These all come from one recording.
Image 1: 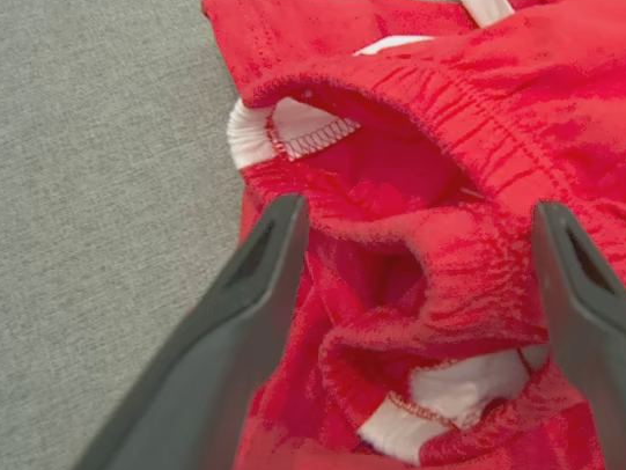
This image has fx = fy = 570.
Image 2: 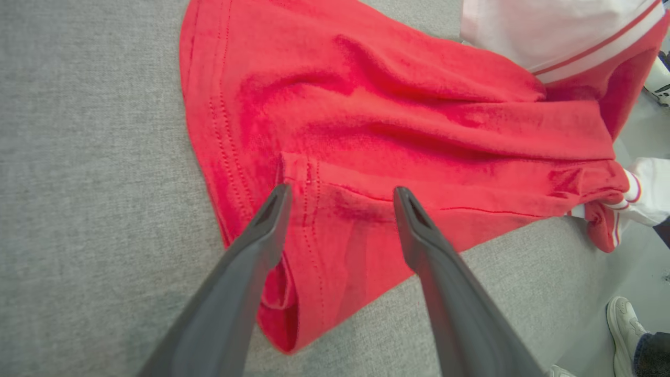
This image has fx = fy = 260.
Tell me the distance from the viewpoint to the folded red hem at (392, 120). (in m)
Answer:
about 0.148 metres
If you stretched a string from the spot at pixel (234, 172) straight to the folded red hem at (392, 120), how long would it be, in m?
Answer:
about 0.091 metres
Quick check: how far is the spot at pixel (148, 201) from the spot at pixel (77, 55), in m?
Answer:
about 0.078 metres
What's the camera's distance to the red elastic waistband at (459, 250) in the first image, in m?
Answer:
about 0.106 metres
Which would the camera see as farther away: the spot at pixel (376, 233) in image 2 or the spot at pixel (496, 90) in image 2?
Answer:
the spot at pixel (496, 90) in image 2
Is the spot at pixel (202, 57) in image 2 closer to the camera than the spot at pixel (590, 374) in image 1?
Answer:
no
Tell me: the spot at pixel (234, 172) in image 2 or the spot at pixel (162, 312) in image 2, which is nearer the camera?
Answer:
the spot at pixel (162, 312) in image 2
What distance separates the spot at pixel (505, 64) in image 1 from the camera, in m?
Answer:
about 0.123 metres
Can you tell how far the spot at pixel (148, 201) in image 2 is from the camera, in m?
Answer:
about 0.104 metres
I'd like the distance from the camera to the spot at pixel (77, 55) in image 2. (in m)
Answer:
about 0.111 metres
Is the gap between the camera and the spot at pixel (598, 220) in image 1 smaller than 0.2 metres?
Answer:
yes
